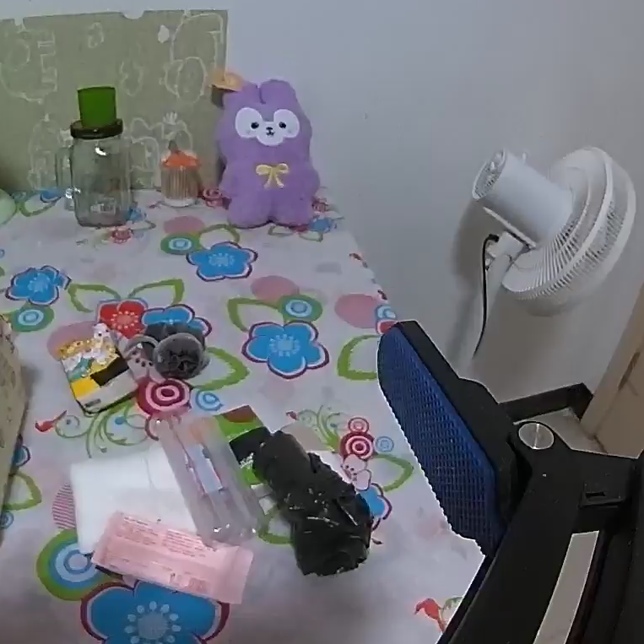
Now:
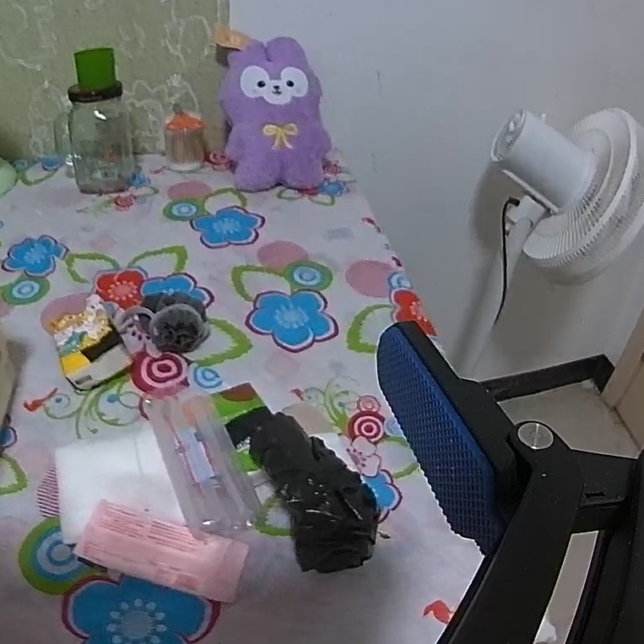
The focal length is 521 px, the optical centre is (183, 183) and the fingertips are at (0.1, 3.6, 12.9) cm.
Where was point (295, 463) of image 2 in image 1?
[295, 475]
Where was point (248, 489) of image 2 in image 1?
[252, 500]
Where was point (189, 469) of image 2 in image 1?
[199, 482]
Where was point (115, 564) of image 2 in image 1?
[130, 570]
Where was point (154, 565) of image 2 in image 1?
[167, 571]
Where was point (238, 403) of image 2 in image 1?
[239, 423]
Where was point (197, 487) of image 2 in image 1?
[206, 498]
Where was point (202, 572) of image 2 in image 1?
[212, 576]
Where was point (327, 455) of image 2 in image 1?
[323, 468]
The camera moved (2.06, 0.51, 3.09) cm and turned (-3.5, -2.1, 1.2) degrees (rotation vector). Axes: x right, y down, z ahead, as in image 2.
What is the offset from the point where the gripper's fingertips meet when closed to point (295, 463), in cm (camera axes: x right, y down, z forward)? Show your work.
Same point in image 1: (295, 475)
Lens distortion: too large to triangulate
Depth ≈ 25.4 cm
Right of the camera ≈ 6.2 cm
Down from the camera ≈ 15.5 cm
Offset = (right, down, depth) − fingertips = (6.2, 15.5, 25.4) − (0.1, 3.6, 12.9) = (6.1, 11.9, 12.5) cm
Would closing now pinch that exact spot? no
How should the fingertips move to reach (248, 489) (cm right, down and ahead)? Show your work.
Same point in image 1: (252, 500)
Lens distortion: too large to triangulate
Depth ≈ 26.3 cm
Right of the camera ≈ 3.8 cm
Down from the camera ≈ 17.8 cm
Offset = (right, down, depth) − fingertips = (3.8, 17.8, 26.3) − (0.1, 3.6, 12.9) = (3.7, 14.2, 13.4) cm
Would closing now pinch that exact spot? no
